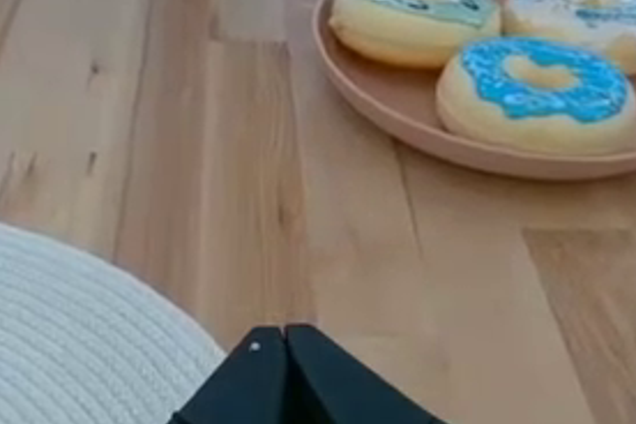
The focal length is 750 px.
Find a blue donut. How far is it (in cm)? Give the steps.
Location: (595, 100)
Endpoints: (469, 75), (630, 85)
Apparent size = sqrt((630 - 469)^2 + (85 - 75)^2) = 161 px
True size: about 6.7 cm
Depth = focal length * true size / apparent size = 750 * 6.7 / 161 = 31.2 cm
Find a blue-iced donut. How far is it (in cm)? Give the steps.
Location: (533, 95)
Endpoints: (441, 81), (635, 109)
Apparent size = sqrt((635 - 441)^2 + (109 - 81)^2) = 196 px
True size: about 7.8 cm
Depth = focal length * true size / apparent size = 750 * 7.8 / 196 = 29.8 cm
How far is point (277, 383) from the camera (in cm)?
8.4
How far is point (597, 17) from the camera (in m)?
0.35
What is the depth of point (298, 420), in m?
0.09
